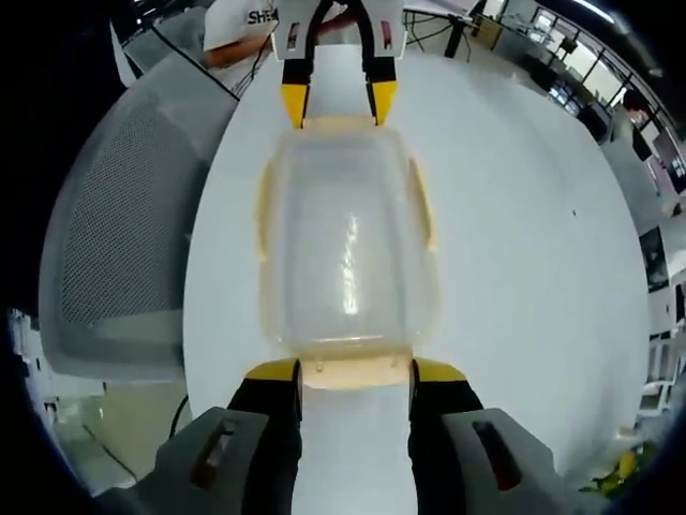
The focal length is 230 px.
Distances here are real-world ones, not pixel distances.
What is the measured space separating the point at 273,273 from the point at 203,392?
155 millimetres

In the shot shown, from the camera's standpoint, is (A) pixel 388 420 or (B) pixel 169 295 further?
(B) pixel 169 295

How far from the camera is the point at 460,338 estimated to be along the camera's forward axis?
19.7 cm

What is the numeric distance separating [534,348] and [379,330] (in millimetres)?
203

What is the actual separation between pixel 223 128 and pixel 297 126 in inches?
9.13

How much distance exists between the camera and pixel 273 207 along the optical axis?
0.227 meters

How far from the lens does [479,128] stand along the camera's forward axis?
0.949 ft

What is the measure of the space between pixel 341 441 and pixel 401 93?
0.485m

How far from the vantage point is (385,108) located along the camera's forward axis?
15.6 cm

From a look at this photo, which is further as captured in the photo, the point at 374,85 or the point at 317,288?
the point at 317,288

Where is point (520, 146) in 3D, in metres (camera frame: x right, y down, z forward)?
(0.307, -0.208, 0.288)

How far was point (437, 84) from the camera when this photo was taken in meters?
0.326

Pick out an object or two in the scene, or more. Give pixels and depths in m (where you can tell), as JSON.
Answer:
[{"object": "grey mesh chair", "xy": [106, 246]}, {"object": "end latch", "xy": [354, 371], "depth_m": 0.117}]

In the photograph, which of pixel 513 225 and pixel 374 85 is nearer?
pixel 374 85

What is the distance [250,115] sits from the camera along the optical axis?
280 mm

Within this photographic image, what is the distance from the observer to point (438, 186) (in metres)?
0.246

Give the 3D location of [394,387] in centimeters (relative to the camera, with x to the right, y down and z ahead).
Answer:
(4.0, 11.6, 18.3)

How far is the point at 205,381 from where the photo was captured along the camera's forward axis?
0.175m
